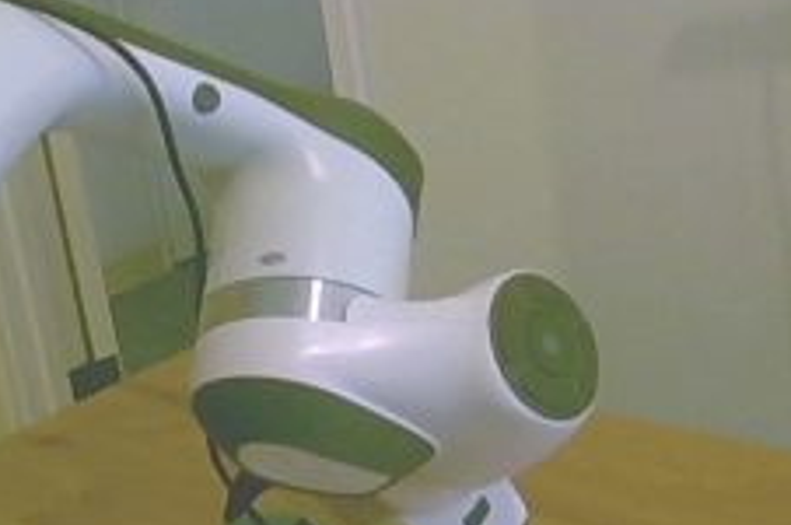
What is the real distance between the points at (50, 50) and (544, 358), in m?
0.243
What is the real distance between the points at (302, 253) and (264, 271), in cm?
1.8
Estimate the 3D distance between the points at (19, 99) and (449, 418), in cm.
22.7
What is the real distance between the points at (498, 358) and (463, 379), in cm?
1.8
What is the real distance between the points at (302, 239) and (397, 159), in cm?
6.9
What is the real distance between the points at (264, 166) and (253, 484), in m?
0.264
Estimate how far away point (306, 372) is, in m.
0.583
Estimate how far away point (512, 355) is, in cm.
59.2
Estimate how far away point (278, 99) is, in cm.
63.3
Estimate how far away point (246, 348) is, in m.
0.590
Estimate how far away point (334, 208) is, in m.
0.624
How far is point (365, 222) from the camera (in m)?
0.627
